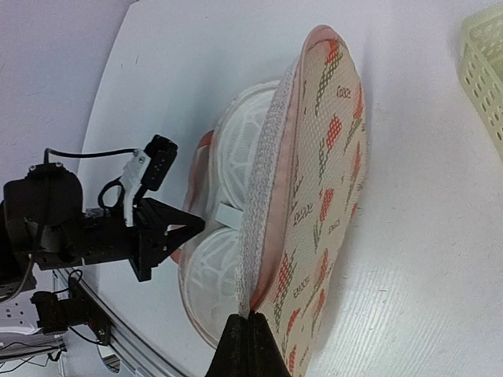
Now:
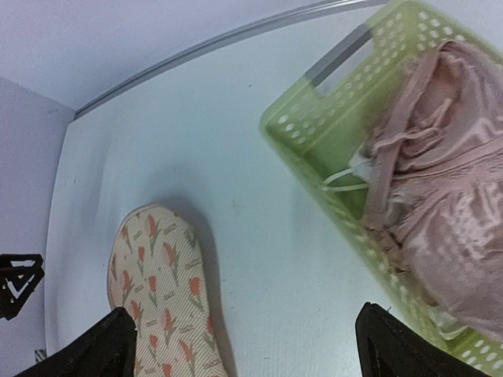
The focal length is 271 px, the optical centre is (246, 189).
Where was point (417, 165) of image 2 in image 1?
out of view
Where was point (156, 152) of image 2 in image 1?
[269, 35]
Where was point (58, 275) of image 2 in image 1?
[98, 168]
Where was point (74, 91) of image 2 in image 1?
out of view
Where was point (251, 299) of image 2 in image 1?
[384, 221]
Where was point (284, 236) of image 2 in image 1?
[434, 157]
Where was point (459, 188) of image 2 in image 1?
out of view
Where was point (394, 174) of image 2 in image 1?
out of view
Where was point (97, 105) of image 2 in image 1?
out of view
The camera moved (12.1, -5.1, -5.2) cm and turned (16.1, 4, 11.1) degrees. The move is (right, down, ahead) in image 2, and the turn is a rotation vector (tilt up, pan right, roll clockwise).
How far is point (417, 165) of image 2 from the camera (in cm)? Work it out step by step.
Same point in image 1: out of view, so can't triangulate
Depth by eye: about 17.5 cm
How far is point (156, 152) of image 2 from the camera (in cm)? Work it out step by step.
Same point in image 1: (269, 35)
Lens distortion: too large to triangulate
Depth by eye: about 42.0 cm
